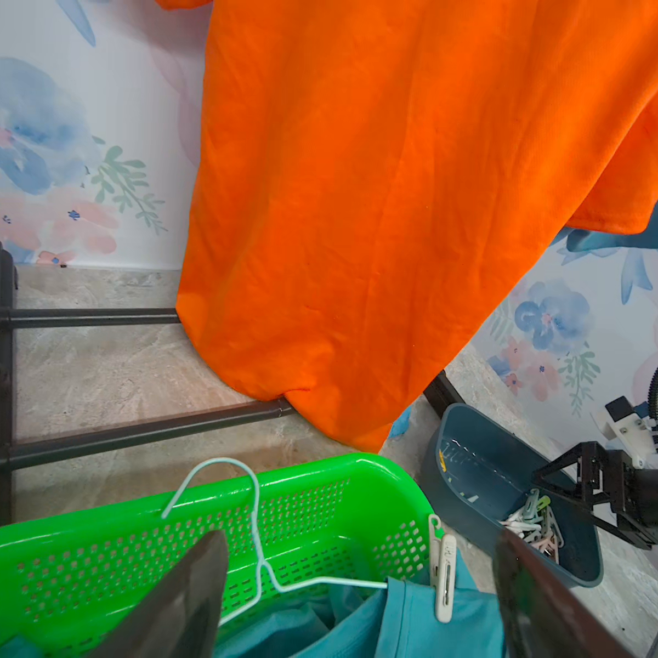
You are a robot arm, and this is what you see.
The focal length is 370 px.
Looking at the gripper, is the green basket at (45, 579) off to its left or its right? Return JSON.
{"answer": "left"}

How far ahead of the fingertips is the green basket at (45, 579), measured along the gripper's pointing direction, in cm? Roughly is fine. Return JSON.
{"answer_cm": 8}

